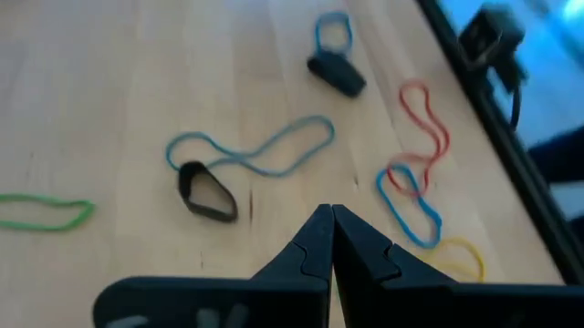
Question: how far away is pixel (558, 239) from the camera in this shot
Answer: 23.4 centimeters

Question: the camera and pixel (208, 96) less than 63 centimeters apart?
Answer: yep

Question: Is the gap between the camera and pixel (192, 147) smaller than 10 centimeters?
Answer: nope

Question: Roughly how far is pixel (182, 164) from pixel (208, 96) in the actual scene?
Answer: 7.2 centimeters

Question: How far is pixel (327, 160) to pixel (24, 266)?
Answer: 22.2 centimeters

